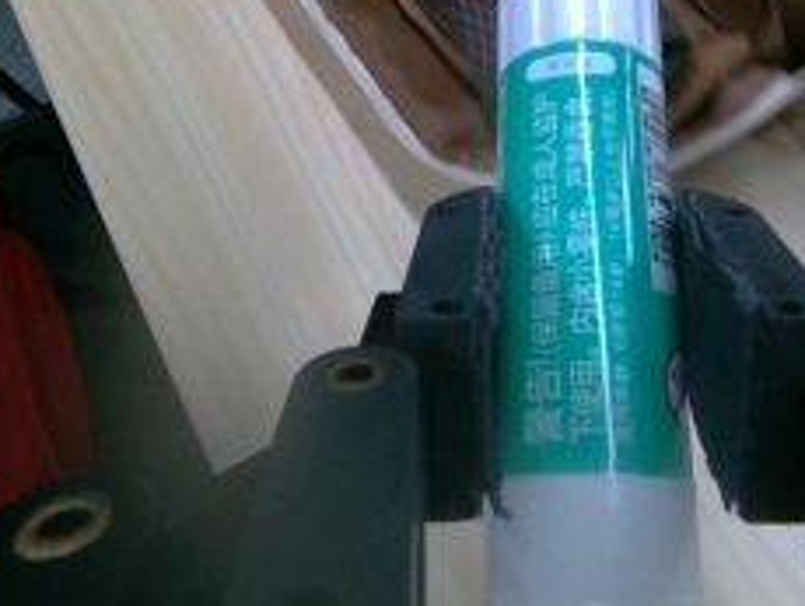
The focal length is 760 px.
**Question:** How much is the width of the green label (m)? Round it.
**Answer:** 0.02

